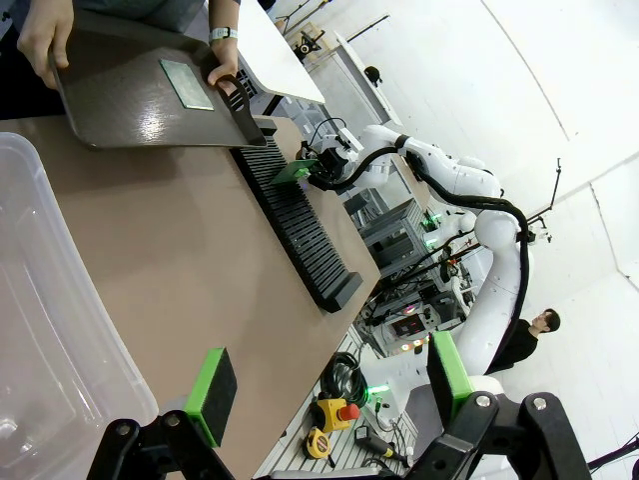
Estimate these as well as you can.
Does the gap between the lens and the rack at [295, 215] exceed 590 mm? yes
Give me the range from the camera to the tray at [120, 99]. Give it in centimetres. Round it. 44 cm
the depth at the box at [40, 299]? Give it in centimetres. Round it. 31 cm
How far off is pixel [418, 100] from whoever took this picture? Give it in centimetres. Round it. 387 cm
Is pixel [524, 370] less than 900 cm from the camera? yes
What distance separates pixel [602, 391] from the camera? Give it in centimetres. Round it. 263 cm
